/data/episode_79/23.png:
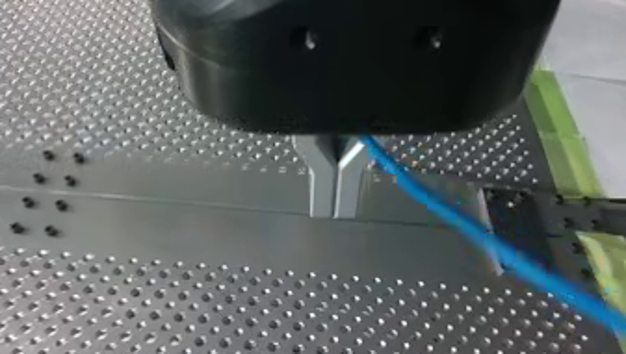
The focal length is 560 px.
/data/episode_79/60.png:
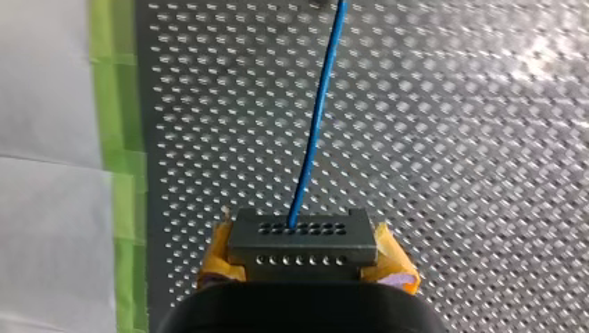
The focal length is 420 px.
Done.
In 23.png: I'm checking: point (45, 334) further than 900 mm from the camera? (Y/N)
N.
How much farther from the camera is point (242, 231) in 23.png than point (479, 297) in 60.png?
80 mm.
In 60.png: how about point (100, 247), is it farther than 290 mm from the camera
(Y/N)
Y.
